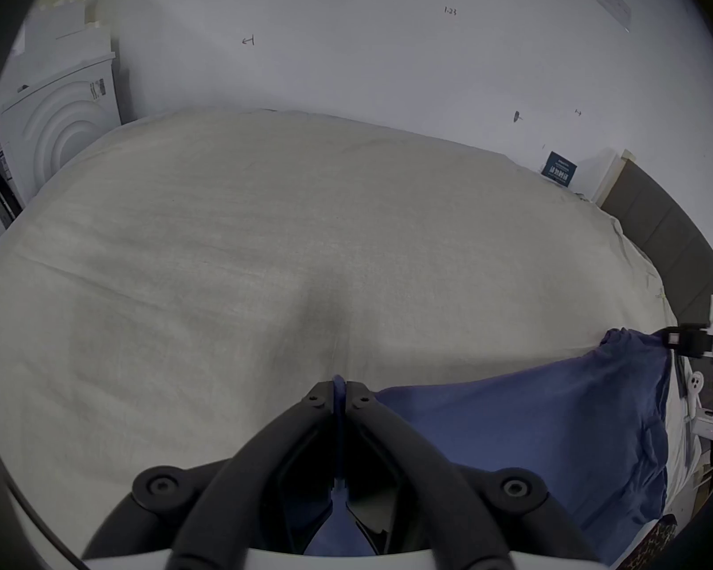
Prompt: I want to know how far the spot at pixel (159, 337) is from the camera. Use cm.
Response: 18.2

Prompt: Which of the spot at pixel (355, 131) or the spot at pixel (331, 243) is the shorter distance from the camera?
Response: spot at pixel (331, 243)

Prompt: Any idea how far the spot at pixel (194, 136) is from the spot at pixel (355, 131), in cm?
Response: 41.9

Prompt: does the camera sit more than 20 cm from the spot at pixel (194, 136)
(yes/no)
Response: yes

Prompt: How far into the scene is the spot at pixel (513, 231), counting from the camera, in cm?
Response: 39.9

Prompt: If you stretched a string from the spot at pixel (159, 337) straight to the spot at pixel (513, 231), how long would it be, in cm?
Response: 53.6

